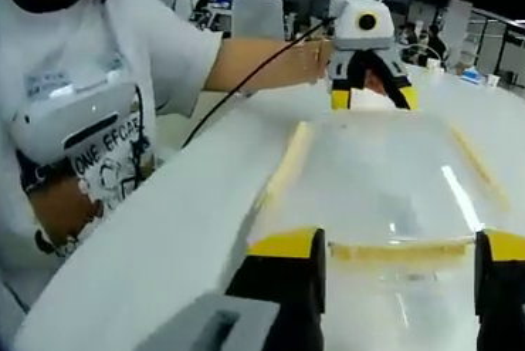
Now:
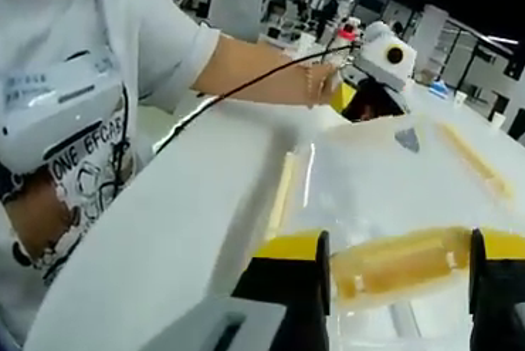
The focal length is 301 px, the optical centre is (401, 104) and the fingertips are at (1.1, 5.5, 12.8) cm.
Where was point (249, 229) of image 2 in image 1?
[254, 219]
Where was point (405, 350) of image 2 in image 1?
[412, 329]
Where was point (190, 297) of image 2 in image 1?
[199, 288]
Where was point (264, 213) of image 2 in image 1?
[266, 204]
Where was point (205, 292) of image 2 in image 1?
[217, 280]
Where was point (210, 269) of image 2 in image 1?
[226, 254]
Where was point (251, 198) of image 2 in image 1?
[263, 183]
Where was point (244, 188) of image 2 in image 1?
[256, 175]
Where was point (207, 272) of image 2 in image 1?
[223, 257]
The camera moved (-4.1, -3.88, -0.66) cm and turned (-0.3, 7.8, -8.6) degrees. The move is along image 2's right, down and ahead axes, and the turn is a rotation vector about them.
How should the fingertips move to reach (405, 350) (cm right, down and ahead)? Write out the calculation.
Same point in image 1: (412, 329)
Lens distortion: too large to triangulate
Depth by eye ~ 17.6 cm
Right of the camera ~ 0.3 cm
Down from the camera ~ 19.2 cm
Offset = (right, down, depth) - fingertips = (0.3, 19.2, 17.6) - (1.1, 5.5, 12.8) = (-0.8, 13.7, 4.8) cm
Between the fingers? no
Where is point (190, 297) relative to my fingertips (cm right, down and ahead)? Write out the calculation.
Same point in image 1: (199, 288)
Lens distortion: too large to triangulate
Depth by eye ~ 13.6 cm
Right of the camera ~ -14.6 cm
Down from the camera ~ 13.4 cm
Offset = (right, down, depth) - fingertips = (-14.6, 13.4, 13.6) - (1.1, 5.5, 12.8) = (-15.7, 7.9, 0.8) cm
Between the fingers? no
